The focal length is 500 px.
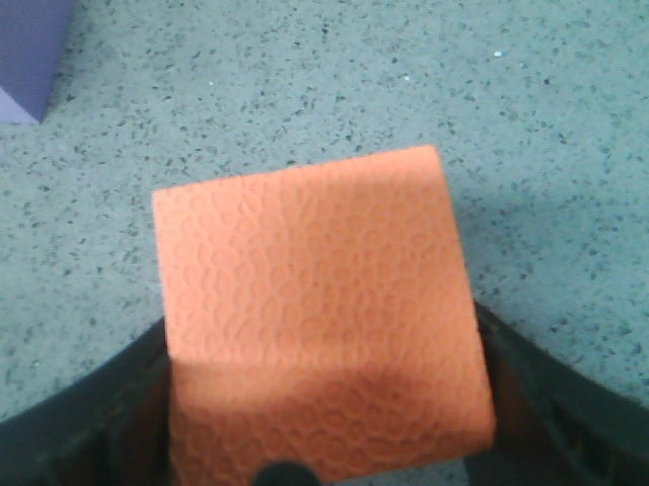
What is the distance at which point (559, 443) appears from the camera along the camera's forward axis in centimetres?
7.2

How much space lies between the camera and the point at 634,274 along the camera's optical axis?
0.513 ft

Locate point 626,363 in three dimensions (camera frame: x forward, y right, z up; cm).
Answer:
(14.8, 8.9, -4.2)

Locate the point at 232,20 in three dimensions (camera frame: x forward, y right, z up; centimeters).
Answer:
(19.4, -3.6, 7.8)

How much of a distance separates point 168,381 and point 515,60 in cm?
16.3

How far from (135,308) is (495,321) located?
0.111 meters

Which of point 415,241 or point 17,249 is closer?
point 415,241

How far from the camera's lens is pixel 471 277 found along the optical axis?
15.8cm

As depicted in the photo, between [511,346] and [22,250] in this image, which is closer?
[511,346]

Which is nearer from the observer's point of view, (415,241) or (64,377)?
(415,241)

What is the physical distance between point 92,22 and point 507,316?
185 millimetres

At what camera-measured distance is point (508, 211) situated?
0.540 feet

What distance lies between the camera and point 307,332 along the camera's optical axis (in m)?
0.090

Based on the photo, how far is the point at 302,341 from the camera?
0.090 meters

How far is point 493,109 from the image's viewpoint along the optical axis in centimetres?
17.7

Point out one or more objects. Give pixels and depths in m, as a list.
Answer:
- orange cube [319,315]: 0.091 m
- purple cube [30,52]: 0.172 m

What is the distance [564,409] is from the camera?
0.238 feet

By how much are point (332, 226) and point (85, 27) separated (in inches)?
6.14
